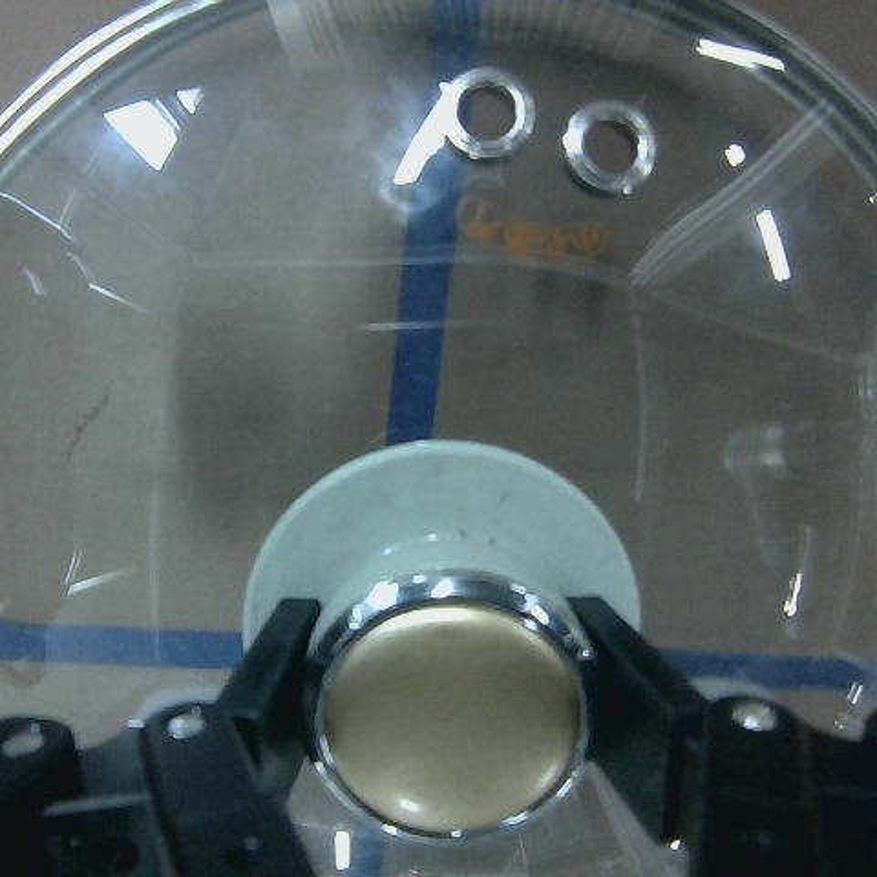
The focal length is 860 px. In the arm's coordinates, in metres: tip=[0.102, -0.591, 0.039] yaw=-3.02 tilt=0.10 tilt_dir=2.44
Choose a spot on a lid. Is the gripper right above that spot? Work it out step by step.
Lid: at (265, 245)
Going straight down, the gripper lands at: (441, 642)
Gap right in the image ≈ -0.033 m
Gap up in the image ≈ 0.071 m
Image right, in the arm's axes = (cos(yaw), sin(yaw)) = (cos(-3.02), sin(-3.02)) = (-0.993, -0.121)
Image up, in the arm's axes = (-sin(yaw), cos(yaw)) = (0.121, -0.993)
Move = gap right × image right + gap up × image up = -0.033 × (-0.993, -0.121) + 0.071 × (0.121, -0.993) = (0.041, -0.067) m
Goal = tip + move = (0.102, -0.591) + (0.041, -0.067) = (0.143, -0.658) m
Length of the move = √(0.041² + (-0.067)²) = 0.079 m
Lined up (within 0.02 m)? 0.079 ≥ 0.02, so no
